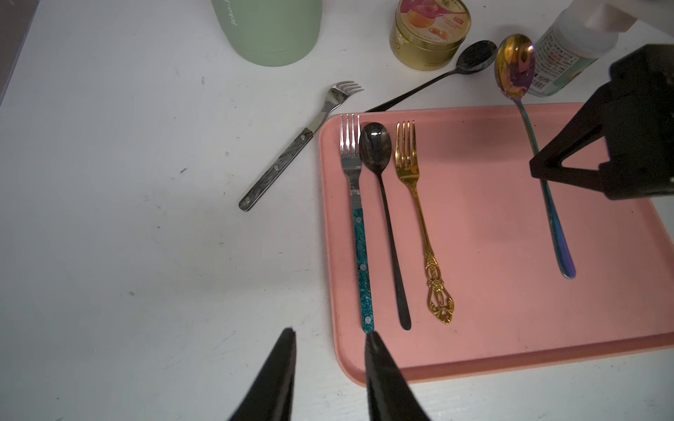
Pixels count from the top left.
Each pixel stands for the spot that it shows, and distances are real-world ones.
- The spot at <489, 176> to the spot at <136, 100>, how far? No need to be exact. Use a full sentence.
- The spot at <489, 176> and the spot at <136, 100> sit about 0.44 m from each other.
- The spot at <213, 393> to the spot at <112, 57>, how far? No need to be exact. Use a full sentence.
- The spot at <213, 393> and the spot at <112, 57> sit about 0.40 m from each other.
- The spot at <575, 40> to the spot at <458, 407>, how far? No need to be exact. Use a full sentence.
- The spot at <575, 40> and the spot at <458, 407> sit about 0.38 m from each other.
